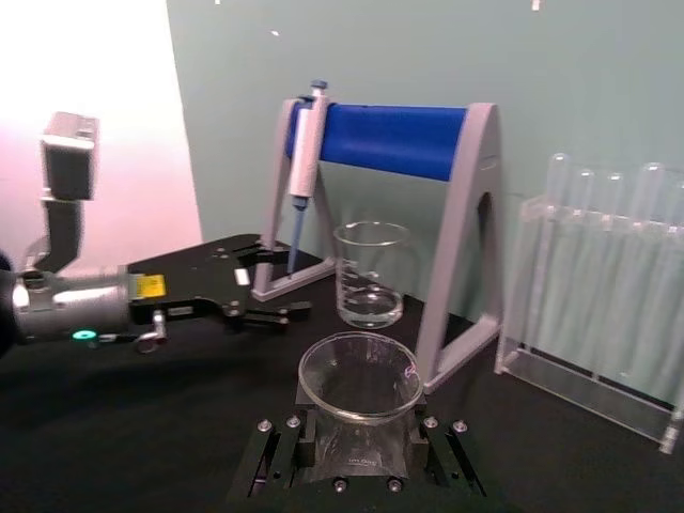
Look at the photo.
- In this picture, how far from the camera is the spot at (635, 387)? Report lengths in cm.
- Roughly 42.0 centimeters.
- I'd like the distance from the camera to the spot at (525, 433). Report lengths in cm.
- Somewhere near 36.9 centimeters.
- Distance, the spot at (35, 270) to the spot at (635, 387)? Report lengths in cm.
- 54.2 centimeters or so.
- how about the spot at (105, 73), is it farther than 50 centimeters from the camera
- yep
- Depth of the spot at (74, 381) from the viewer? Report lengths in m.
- Depth: 0.441 meters.
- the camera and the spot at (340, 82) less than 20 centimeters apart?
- nope
